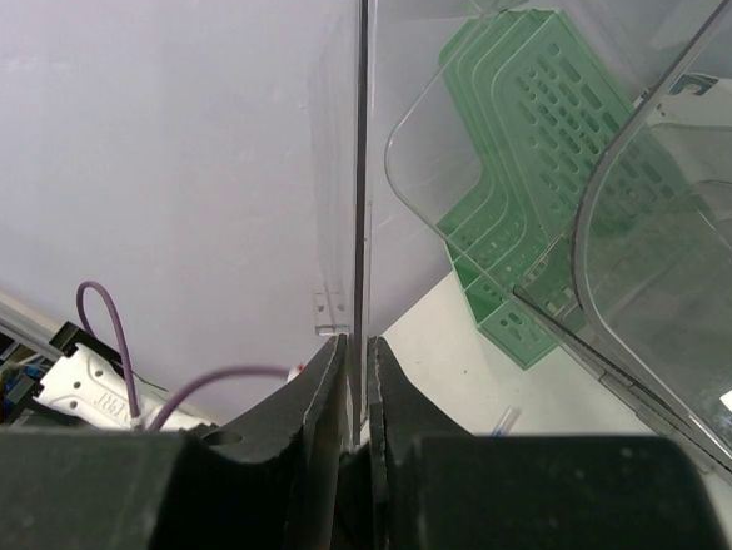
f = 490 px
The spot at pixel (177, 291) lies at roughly 0.90 m from the camera.
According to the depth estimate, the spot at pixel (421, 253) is 0.89 m from the camera.
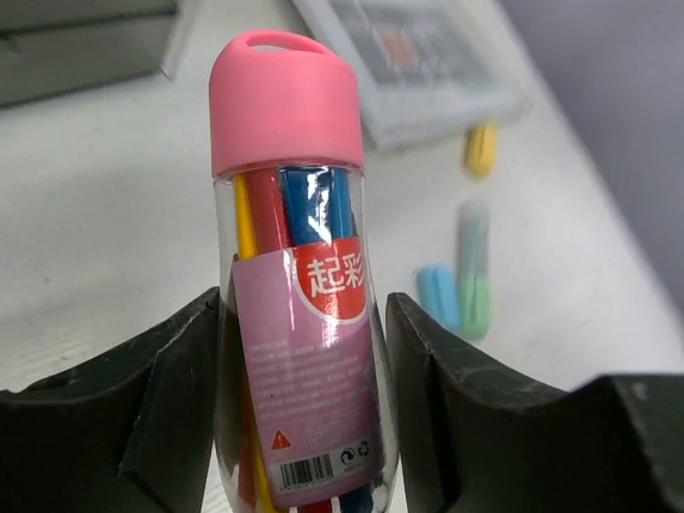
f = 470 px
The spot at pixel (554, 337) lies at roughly 0.42 m from the camera.
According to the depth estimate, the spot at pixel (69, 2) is 0.20 m from the camera.
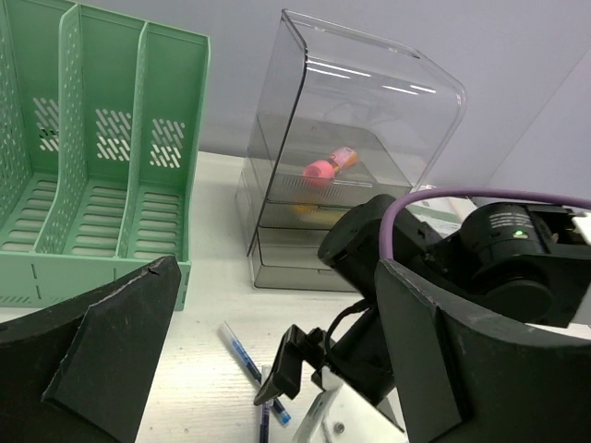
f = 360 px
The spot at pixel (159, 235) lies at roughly 0.56 m from the camera.
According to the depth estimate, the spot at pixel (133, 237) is 0.54 m from the camera.
